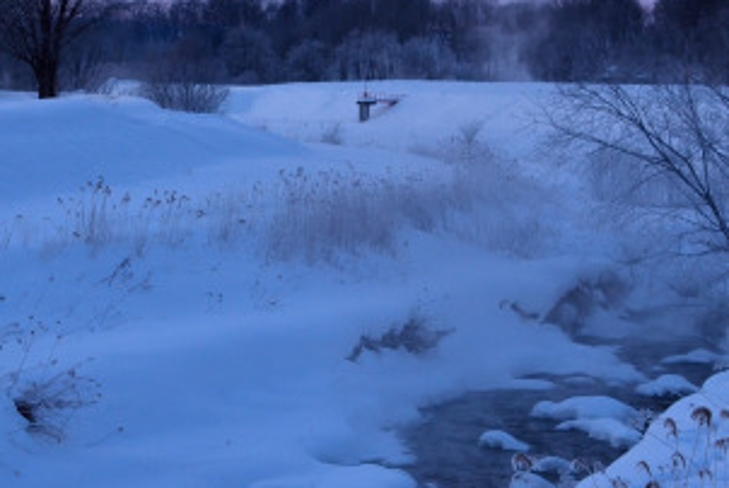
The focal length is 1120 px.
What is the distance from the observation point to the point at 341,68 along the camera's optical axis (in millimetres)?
78087

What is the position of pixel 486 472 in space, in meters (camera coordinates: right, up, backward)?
(1.20, -2.26, -11.25)

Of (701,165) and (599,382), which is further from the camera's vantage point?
(701,165)

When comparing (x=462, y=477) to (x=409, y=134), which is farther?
(x=409, y=134)

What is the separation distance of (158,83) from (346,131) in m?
7.97

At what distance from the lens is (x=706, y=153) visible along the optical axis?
18.6 meters

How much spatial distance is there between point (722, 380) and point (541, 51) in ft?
199

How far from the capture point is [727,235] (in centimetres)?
1833

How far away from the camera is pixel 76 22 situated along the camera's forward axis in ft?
153

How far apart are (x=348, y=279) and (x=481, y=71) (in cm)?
5717

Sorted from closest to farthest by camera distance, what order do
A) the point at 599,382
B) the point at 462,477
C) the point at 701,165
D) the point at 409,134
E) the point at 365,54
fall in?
the point at 462,477 → the point at 599,382 → the point at 701,165 → the point at 409,134 → the point at 365,54

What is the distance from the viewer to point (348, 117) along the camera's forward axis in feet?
175

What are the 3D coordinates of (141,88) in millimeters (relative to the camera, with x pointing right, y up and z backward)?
(-9256, 6454, -45712)

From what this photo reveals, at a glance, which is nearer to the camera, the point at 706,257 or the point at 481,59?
the point at 706,257

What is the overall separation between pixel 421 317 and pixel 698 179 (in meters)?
5.97

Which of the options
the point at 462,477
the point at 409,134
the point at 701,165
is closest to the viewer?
the point at 462,477

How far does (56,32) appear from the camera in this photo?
140ft

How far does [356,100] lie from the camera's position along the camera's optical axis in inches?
2188

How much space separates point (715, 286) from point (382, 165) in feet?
27.4

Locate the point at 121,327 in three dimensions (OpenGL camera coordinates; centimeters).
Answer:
(-296, -101, -1355)

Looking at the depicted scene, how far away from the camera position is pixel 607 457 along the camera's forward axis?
37.8ft

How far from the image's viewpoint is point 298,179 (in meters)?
21.2

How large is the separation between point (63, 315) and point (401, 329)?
4540mm
